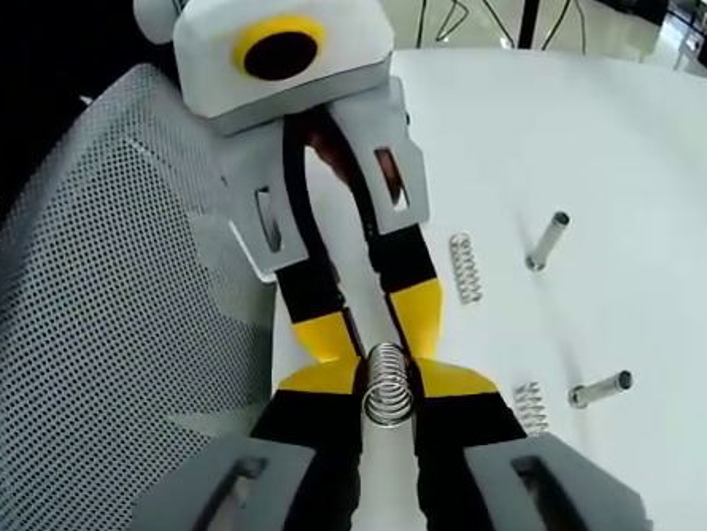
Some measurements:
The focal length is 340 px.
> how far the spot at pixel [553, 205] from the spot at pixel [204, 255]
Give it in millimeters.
They're about 309 millimetres apart.
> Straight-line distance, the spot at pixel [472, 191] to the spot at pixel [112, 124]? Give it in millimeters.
The distance is about 301 millimetres.
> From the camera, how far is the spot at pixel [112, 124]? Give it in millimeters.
It's 162 millimetres away.
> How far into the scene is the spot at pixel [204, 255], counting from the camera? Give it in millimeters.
About 231 millimetres from the camera.
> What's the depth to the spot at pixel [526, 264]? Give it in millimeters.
About 249 millimetres from the camera.
